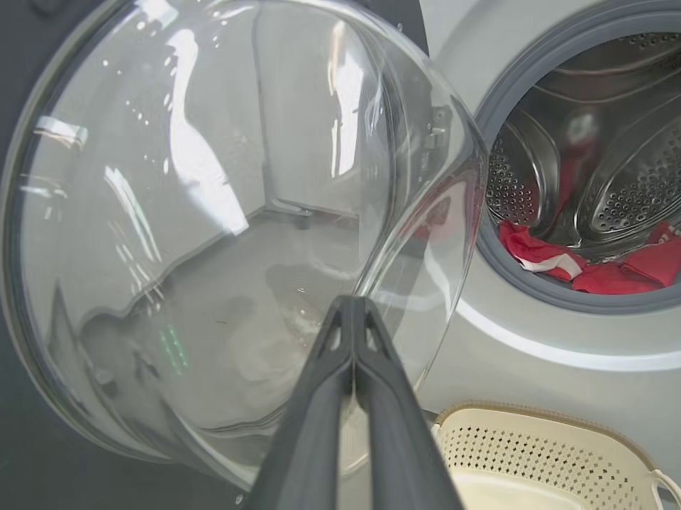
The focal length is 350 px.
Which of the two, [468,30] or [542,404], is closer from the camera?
[468,30]

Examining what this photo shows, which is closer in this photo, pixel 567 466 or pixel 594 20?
pixel 594 20

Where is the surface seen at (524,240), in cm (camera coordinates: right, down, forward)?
(22.5, -1.8, 41.0)

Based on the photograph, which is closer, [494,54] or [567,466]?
[494,54]

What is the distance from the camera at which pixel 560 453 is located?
0.455 meters

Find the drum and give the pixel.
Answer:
(656, 156)

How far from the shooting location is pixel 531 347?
0.445m

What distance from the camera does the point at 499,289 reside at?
17.17 inches

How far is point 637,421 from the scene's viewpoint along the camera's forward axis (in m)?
0.424

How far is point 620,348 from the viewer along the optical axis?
0.389 meters

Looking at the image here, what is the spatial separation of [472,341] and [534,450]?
184mm

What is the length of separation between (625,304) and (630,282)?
28mm

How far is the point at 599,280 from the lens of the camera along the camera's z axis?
38.5cm

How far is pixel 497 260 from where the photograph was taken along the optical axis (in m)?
0.426

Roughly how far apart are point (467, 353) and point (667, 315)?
243mm

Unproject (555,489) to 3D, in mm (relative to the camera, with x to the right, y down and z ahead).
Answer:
(303, 331, 444)

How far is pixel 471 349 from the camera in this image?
494mm

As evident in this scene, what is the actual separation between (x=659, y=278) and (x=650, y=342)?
8.2cm
